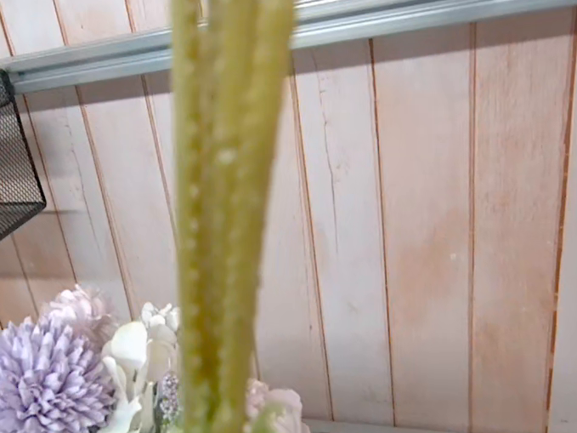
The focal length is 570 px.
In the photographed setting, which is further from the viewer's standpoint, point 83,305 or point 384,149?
point 384,149

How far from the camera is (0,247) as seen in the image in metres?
0.650

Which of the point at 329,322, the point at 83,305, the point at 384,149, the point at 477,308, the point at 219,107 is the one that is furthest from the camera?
the point at 329,322

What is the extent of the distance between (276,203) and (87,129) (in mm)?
207

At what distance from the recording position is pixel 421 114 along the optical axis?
49.7 centimetres

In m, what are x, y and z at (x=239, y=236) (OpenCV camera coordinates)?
(-0.006, 0.002, 0.062)

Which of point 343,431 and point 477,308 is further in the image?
point 343,431

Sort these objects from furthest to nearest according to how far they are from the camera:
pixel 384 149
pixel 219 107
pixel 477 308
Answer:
pixel 477 308
pixel 384 149
pixel 219 107

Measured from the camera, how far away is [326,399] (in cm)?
62.1

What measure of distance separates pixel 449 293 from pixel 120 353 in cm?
38.9

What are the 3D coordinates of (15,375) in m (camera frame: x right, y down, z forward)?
(-0.102, 0.056, 0.196)

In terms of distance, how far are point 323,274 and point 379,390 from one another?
13.4 centimetres

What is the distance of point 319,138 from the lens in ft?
1.715

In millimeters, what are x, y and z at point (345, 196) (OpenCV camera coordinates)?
(46, -15, 537)

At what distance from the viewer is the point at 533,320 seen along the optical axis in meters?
0.540

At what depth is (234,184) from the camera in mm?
60

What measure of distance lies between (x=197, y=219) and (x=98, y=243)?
0.592 m

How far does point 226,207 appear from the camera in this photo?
6.1 centimetres

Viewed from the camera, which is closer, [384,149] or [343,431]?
[384,149]

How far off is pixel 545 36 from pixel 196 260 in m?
0.457

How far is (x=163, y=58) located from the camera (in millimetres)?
473

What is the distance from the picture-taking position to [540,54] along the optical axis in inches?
18.29

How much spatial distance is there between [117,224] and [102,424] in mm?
420
